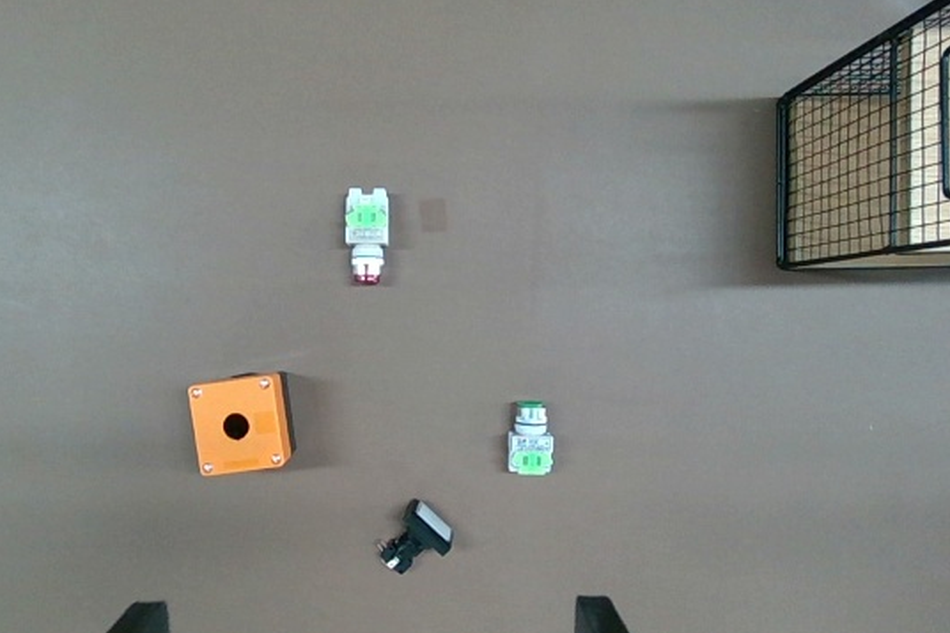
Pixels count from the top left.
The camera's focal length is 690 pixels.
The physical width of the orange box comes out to 8.0cm.
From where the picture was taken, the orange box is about 57.6cm away.
